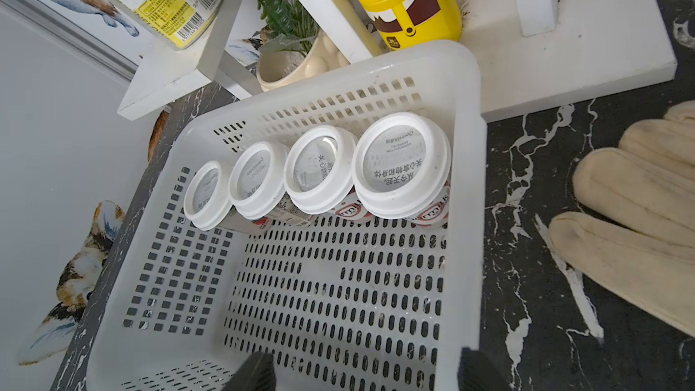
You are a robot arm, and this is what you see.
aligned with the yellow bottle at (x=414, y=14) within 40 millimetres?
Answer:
nope
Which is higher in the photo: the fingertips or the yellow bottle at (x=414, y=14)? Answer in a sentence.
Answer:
The yellow bottle at (x=414, y=14) is higher in the photo.
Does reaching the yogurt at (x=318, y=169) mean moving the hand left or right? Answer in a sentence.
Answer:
The yogurt at (x=318, y=169) is positioned to the gripper's left.
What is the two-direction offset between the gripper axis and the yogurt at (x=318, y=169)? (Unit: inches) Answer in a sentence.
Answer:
To line the gripper up with the yogurt at (x=318, y=169) in its own frame, it should move 1.7 inches to the left and 1.0 inches down.
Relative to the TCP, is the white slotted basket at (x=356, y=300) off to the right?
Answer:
nope
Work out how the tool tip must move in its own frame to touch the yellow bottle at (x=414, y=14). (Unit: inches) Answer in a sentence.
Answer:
In the tool frame, the offset from the fingertips to the yellow bottle at (x=414, y=14) is 1.5 inches to the right, 3.3 inches up and 9.6 inches forward.
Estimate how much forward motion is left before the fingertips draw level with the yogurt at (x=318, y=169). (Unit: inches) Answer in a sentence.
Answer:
Only counting the approach direction, the yogurt at (x=318, y=169) is forward of the fingertip plane by 7.3 inches.
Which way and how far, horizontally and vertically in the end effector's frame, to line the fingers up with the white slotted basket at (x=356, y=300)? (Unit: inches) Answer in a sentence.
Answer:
The in-plane displacement from the gripper axis to the white slotted basket at (x=356, y=300) amounts to 0.4 inches to the left and 5.2 inches down.
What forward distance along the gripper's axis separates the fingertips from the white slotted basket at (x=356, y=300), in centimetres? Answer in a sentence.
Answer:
Depth-wise, along the approach, the white slotted basket at (x=356, y=300) lies in front of the fingers by 15.4 centimetres.
